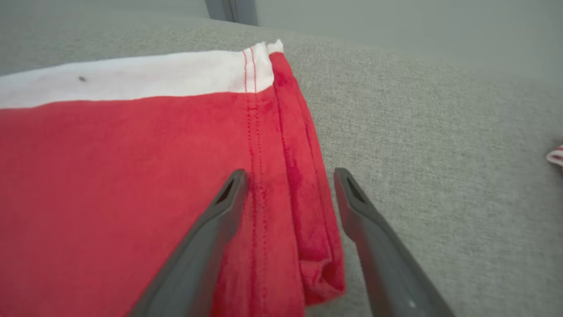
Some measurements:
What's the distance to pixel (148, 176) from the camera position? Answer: ~0.113 m
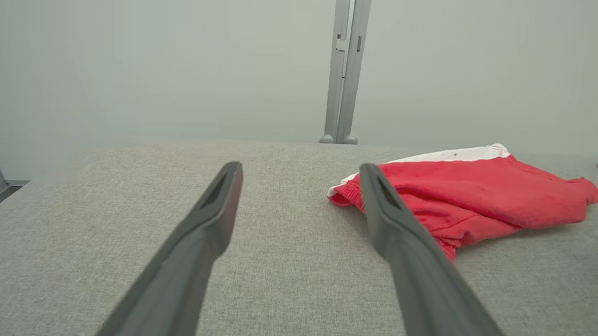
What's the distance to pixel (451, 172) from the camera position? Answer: ~0.325 m
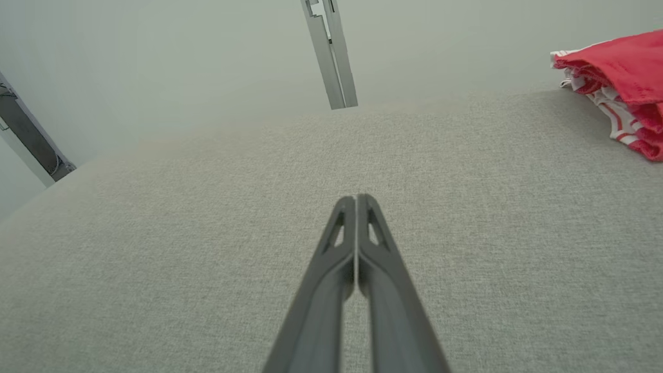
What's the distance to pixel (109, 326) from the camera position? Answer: ~0.252 m
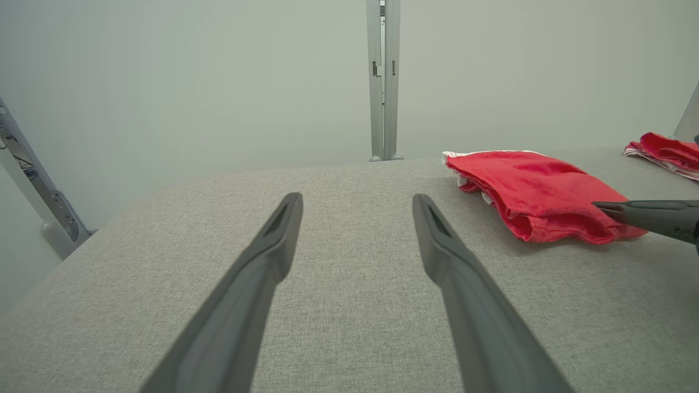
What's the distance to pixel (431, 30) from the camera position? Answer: ~0.645 m
